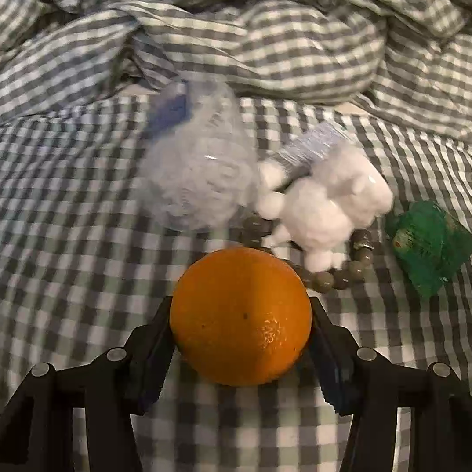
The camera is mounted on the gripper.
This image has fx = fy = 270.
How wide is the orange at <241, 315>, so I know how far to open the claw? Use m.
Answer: Roughly 0.051m.
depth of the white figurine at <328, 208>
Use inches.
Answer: It's 5.2in away.
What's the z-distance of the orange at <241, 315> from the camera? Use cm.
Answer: I'd estimate 8.4cm.
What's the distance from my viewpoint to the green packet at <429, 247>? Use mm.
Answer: Its depth is about 126mm.
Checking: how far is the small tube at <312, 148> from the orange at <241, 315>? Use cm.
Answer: I get 15.2cm.
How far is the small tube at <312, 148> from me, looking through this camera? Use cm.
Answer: Its depth is about 19.4cm.
